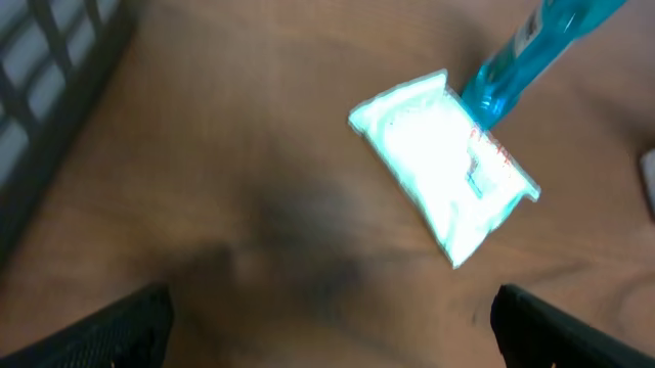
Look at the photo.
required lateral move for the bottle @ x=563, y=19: right
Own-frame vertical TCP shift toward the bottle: up
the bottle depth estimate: 198 mm
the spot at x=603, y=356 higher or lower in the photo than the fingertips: lower
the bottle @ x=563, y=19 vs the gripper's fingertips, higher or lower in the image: higher
